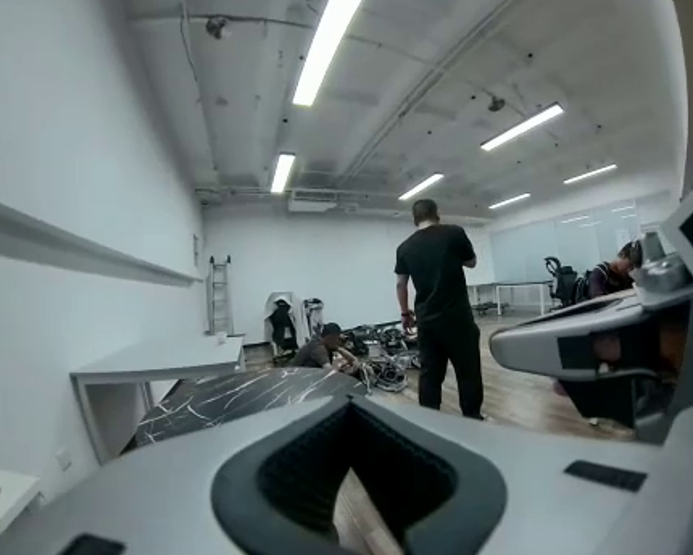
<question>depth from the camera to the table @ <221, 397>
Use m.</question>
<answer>Approximately 0.859 metres.</answer>
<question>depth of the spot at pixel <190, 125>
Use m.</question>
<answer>Approximately 2.299 metres.</answer>
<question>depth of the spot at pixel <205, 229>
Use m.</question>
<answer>Approximately 4.443 metres.</answer>
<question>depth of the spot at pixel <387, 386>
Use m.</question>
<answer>Approximately 2.518 metres.</answer>
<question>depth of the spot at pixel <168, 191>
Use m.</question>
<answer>Approximately 2.163 metres.</answer>
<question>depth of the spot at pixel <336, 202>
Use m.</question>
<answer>Approximately 4.905 metres.</answer>
